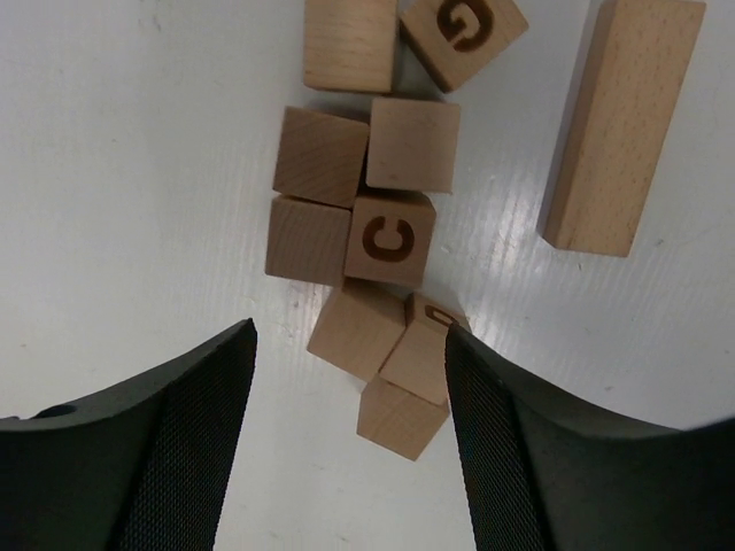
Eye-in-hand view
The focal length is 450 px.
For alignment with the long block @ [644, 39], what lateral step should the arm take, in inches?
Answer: Close to 3.9 inches to the right.
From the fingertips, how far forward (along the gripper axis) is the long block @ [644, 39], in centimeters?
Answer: Roughly 7.9 centimeters.
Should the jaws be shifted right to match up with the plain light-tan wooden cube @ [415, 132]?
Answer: Yes.
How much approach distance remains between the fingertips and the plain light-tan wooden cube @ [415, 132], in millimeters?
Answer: Roughly 53 millimeters ahead of the tips.
